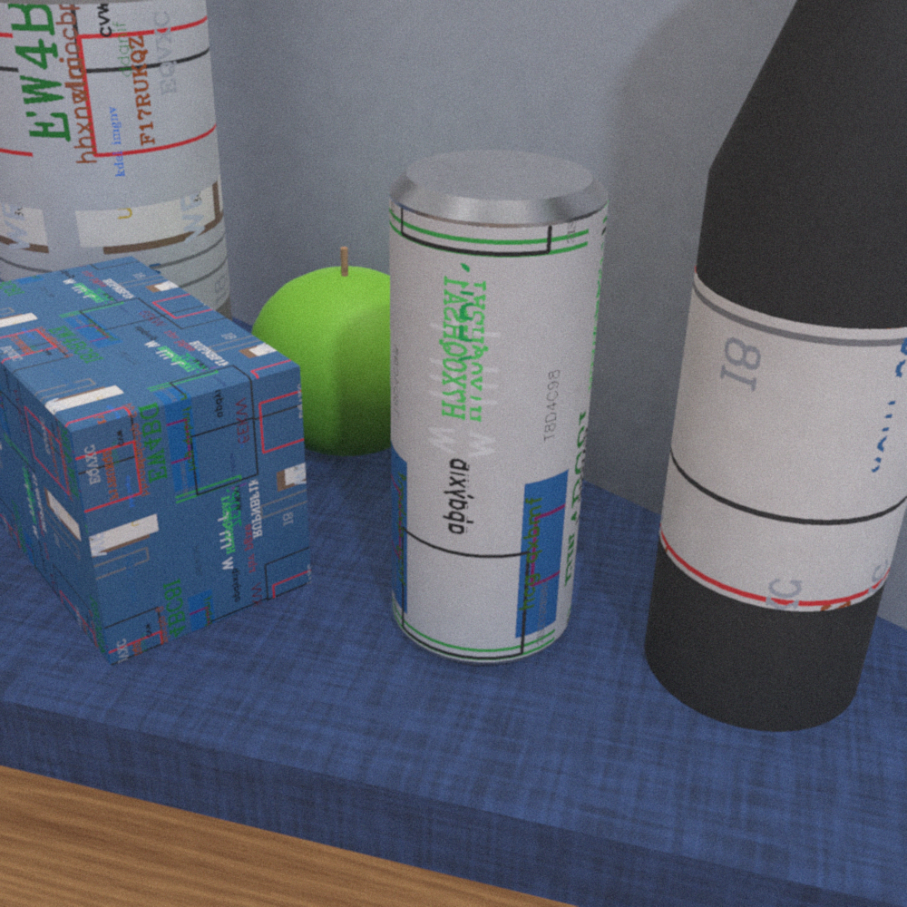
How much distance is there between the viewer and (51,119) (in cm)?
36.6

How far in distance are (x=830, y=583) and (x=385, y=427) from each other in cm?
17.1

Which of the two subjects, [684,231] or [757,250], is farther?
[684,231]

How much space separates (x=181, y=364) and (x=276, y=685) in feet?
0.303

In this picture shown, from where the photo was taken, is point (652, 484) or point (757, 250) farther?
point (652, 484)

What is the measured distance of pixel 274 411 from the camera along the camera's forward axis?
0.306 m

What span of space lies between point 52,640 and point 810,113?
0.799 ft

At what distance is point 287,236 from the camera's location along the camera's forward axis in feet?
1.561

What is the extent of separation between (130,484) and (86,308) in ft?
0.255

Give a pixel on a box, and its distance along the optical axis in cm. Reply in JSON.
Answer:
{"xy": [147, 454], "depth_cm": 28.6}

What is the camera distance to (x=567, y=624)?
1.051 feet

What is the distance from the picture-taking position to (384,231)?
431mm

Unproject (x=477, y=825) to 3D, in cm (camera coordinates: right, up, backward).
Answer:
(0.6, -9.2, -27.0)

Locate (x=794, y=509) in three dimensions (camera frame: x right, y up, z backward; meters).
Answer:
(0.080, -0.013, -0.256)

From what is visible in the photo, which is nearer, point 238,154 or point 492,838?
point 492,838

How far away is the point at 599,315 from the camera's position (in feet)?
1.212

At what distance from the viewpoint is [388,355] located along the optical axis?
0.375 m

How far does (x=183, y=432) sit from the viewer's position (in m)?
0.290
